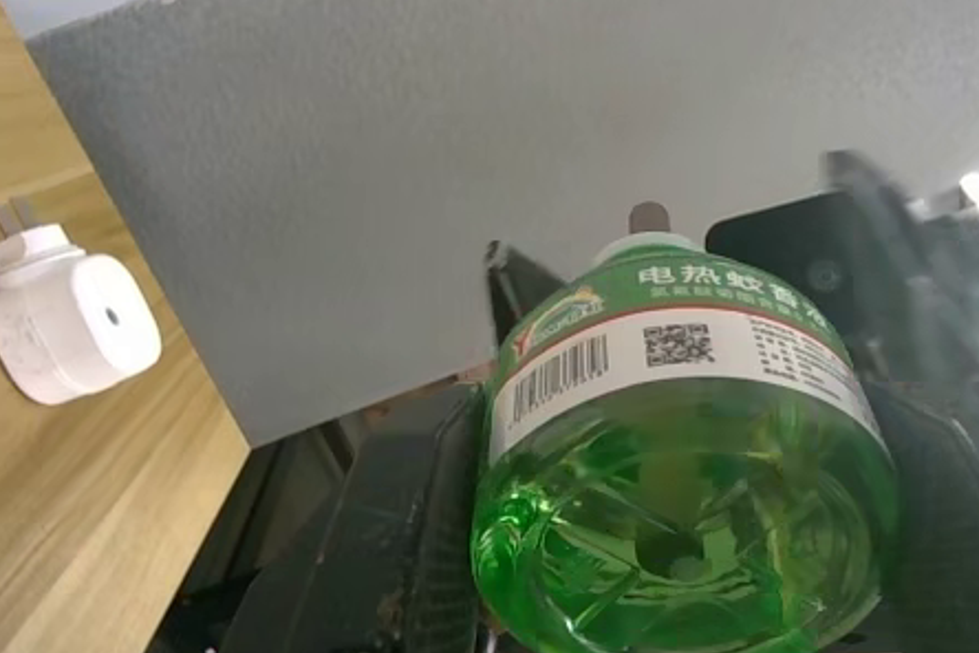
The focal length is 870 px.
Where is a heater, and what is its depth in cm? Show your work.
Pixel: (67, 316)
Edges: (22, 230), (103, 391)
Span in the image = sqrt((103 - 22)^2 + (391 - 230)^2) = 180 px
True span ≈ 7.4 cm
Distance = focal length * true span / span in the image = 870 * 7.4 / 180 = 35.8 cm
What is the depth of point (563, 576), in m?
0.087
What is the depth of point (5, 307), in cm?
34.4
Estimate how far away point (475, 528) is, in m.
0.084
